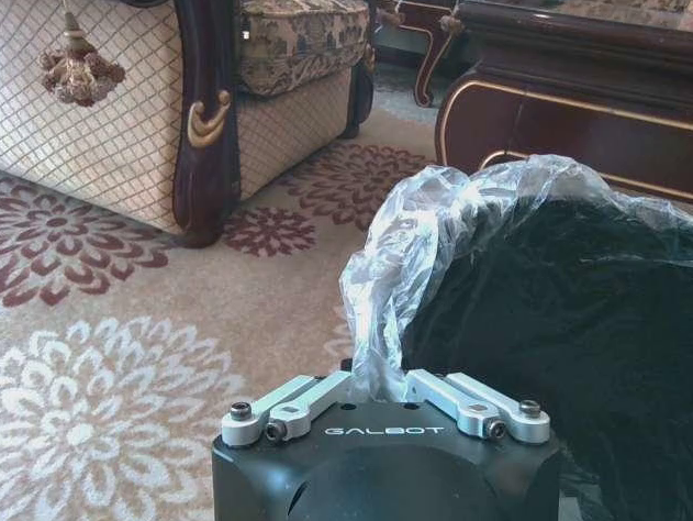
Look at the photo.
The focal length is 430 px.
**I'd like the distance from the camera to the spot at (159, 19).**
approx. 67.4 cm

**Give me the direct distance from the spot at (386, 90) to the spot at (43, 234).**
approx. 171.3 cm

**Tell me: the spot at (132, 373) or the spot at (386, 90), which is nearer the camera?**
the spot at (132, 373)

